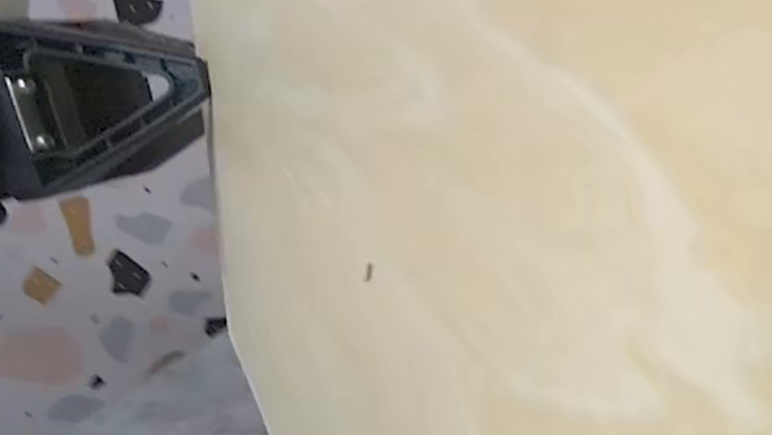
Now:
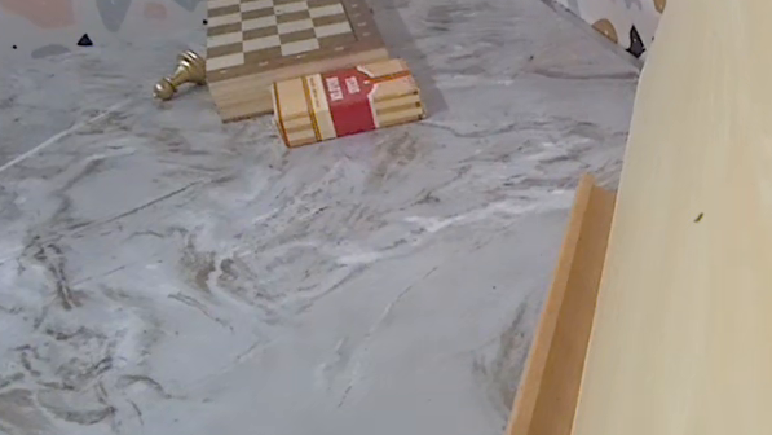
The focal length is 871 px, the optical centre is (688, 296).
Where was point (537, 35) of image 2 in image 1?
hidden
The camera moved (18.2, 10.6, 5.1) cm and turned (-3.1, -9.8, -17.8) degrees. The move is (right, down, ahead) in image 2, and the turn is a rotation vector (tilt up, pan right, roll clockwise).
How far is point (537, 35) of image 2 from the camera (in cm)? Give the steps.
In image 1: hidden, so can't triangulate
Depth by eye ≈ 71.3 cm
